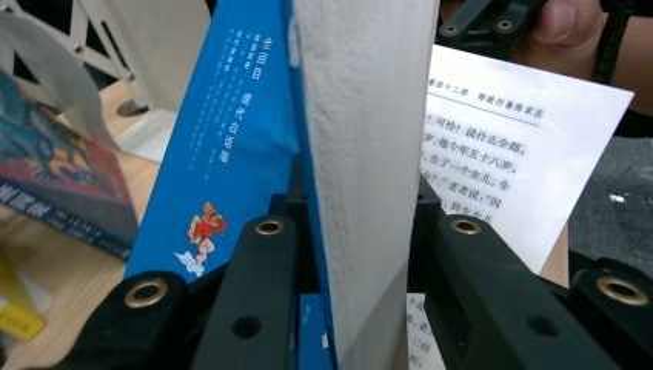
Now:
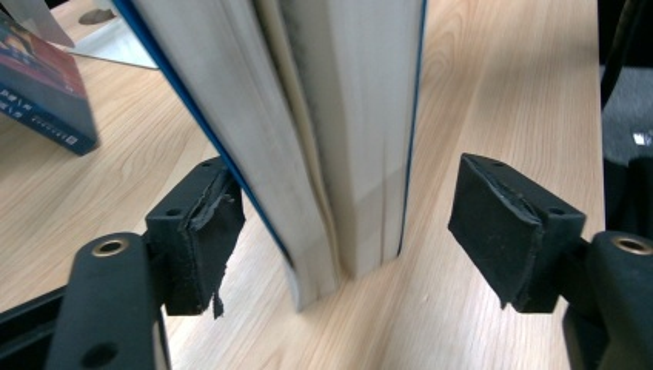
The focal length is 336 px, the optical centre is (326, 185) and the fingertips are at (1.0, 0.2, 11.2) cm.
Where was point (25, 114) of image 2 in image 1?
[95, 239]
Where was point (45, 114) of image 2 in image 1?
[108, 237]
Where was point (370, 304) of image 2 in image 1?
out of view
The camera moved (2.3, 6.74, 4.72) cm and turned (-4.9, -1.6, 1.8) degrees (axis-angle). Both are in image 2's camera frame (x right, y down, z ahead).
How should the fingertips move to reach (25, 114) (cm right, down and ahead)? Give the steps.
Match in image 1: (95, 239)
Lens distortion: small
Corrected for the turn = (95, 239) rotated by (4.9, 1.6, -1.8) degrees = (112, 216)
Parallax in y = 216 - 114 = 102 px
Pixels from centre = 216 - 185 = 31 px
Depth = (focal length * move down - pixels from centre * move ahead) / parallax = (336 * 6.74 - 31 * 4.72) / 102 = (2264.64 - 146.32) / 102 = 2118.32 / 102 = 20.8 cm
Right of the camera ~ -18.9 cm
Down from the camera ~ -4.4 cm
Offset = (right, down, depth) - fingertips = (-18.9, -4.4, 20.8) - (1.0, 0.2, 11.2) = (-19.9, -4.6, 9.6) cm
Would the fingertips close on that exact spot? no
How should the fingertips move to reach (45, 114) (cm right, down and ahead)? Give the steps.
Match in image 1: (108, 237)
Lens distortion: small
Corrected for the turn = (108, 237) rotated by (4.9, 1.6, -1.8) degrees = (124, 214)
Parallax in y = 214 - 114 = 100 px
Pixels from centre = 214 - 185 = 29 px
Depth = (focal length * move down - pixels from centre * move ahead) / parallax = (336 * 6.74 - 29 * 4.72) / 100 = (2264.64 - 136.88) / 100 = 2127.76 / 100 = 21.3 cm
Right of the camera ~ -18.1 cm
Down from the camera ~ -4.5 cm
Offset = (right, down, depth) - fingertips = (-18.1, -4.5, 21.3) - (1.0, 0.2, 11.2) = (-19.1, -4.7, 10.1) cm
Would the fingertips close on that exact spot? no
